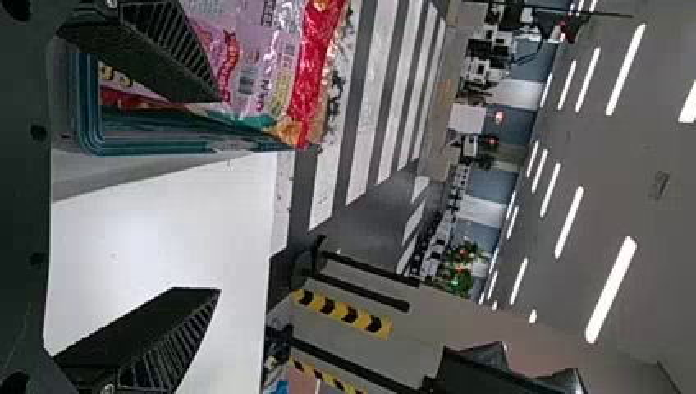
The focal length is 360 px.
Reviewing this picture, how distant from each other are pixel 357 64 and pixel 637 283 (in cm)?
318.5

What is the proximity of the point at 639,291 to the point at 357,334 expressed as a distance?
2573mm

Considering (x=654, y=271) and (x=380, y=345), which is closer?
(x=380, y=345)

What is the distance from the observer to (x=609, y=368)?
248.1cm

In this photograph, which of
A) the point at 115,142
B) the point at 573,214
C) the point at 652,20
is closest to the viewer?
the point at 115,142

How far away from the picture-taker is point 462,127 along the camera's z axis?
27.897ft

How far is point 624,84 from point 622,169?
1.561 m

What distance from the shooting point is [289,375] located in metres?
3.020

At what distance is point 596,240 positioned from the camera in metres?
4.450

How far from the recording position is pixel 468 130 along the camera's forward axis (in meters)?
8.544

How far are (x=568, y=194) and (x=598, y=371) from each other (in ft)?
15.264

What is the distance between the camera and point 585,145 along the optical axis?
20.026 feet

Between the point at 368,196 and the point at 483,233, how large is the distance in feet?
41.006

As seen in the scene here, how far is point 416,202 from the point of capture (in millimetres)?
7657

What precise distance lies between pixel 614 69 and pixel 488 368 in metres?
6.007

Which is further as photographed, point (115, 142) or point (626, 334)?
point (626, 334)

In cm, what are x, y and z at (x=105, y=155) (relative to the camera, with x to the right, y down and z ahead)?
(-14.3, -2.4, 20.9)

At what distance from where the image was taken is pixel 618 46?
579.8 cm

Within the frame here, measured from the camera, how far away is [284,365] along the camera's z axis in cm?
294.0

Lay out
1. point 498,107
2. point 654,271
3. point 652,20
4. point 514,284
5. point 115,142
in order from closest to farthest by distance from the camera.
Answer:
point 115,142 → point 654,271 → point 652,20 → point 514,284 → point 498,107

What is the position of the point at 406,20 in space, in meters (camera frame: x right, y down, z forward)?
(0.606, -1.826, 3.697)

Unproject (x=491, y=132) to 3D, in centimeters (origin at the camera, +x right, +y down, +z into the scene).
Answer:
(580.4, -256.1, 1437.3)
